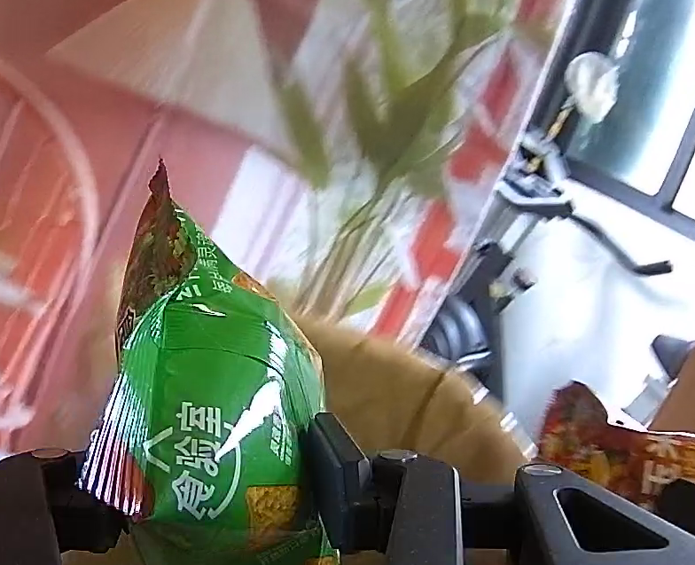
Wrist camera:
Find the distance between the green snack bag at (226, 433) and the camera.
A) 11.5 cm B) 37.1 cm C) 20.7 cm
A

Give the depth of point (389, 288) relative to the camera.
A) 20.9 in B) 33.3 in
B

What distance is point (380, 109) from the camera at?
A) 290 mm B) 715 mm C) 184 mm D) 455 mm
B

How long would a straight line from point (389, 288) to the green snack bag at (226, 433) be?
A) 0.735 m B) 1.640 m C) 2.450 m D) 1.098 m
A

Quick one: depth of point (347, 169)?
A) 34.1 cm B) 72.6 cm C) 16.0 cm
B

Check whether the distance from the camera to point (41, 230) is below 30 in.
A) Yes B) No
A

